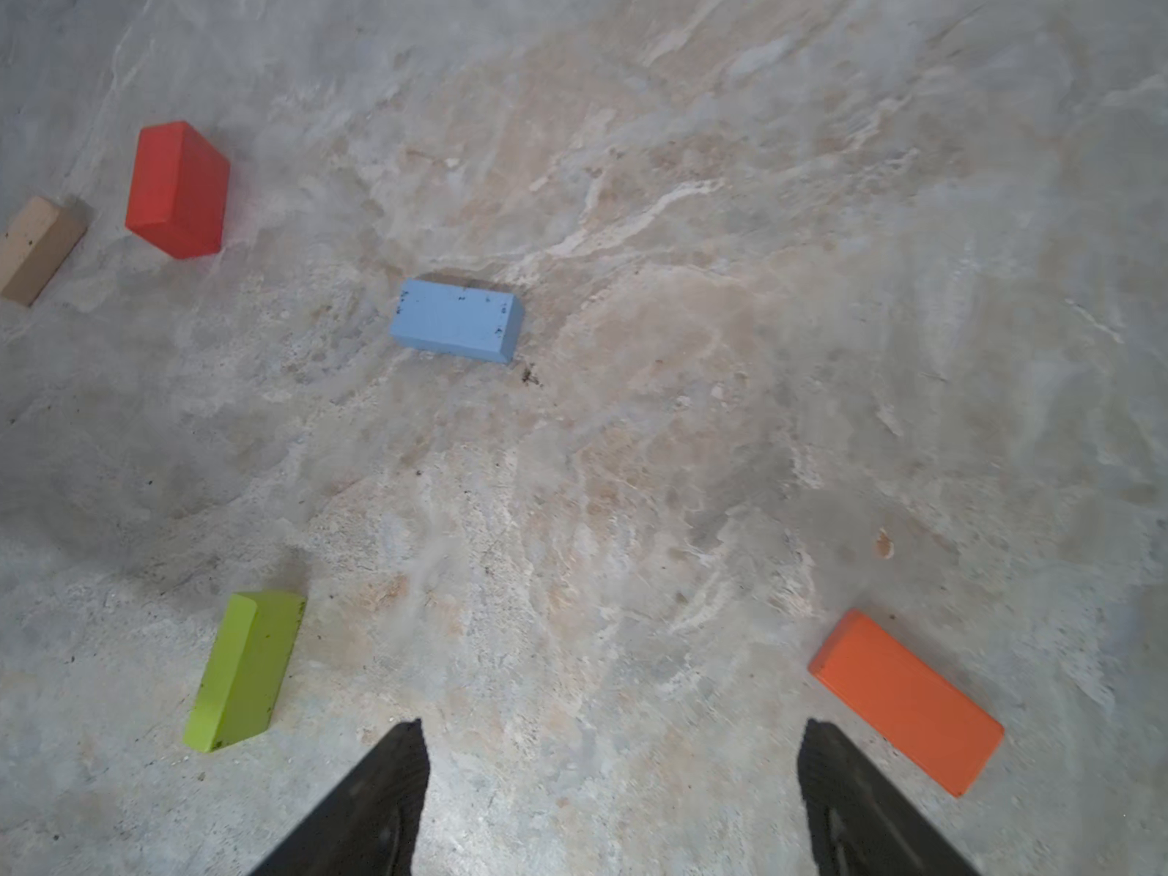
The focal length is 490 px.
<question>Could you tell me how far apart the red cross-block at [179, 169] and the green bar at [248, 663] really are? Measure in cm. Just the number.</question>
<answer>25.2</answer>
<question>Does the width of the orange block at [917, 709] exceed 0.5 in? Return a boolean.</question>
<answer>True</answer>
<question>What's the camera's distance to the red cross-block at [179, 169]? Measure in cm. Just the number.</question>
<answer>27.0</answer>
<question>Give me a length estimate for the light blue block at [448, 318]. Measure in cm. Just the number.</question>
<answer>6.3</answer>
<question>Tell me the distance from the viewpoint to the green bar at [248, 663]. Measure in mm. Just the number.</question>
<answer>215</answer>
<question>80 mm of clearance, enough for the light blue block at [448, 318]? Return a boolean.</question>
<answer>True</answer>
